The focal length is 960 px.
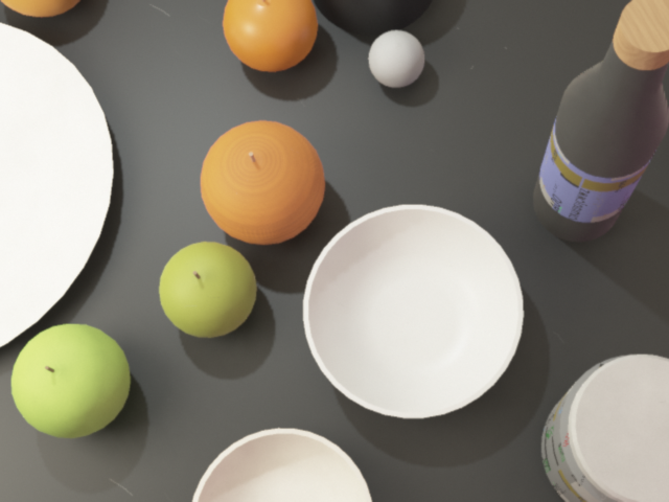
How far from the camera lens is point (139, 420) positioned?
0.637m

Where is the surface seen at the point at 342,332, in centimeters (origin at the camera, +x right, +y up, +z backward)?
(0.5, -5.3, -63.2)

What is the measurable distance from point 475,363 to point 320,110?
0.217m

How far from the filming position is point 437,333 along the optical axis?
634mm

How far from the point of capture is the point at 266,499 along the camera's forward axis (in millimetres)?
610

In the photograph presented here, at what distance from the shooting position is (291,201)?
23.94 inches

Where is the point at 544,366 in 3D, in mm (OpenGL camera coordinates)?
(138, -76, -625)

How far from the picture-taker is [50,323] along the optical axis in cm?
66.4

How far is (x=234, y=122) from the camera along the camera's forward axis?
699 millimetres

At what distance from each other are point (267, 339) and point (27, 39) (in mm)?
288

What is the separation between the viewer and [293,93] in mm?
702

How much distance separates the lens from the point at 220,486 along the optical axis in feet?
1.972

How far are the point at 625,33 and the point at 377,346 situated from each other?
0.277 metres

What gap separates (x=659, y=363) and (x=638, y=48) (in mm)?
173

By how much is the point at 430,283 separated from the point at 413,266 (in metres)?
0.017

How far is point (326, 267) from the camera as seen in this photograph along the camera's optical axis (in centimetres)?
62.6

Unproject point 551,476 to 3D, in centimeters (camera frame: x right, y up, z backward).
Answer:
(13.3, -13.9, -58.4)
